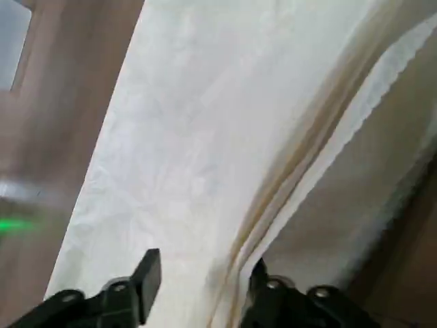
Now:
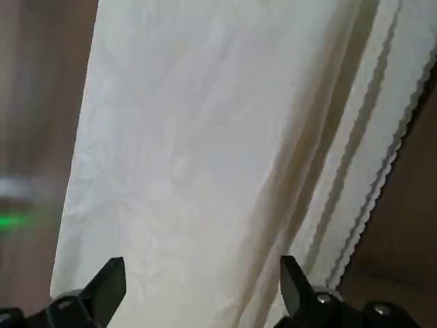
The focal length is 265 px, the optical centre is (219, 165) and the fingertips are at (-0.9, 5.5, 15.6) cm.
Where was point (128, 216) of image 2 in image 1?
[139, 230]
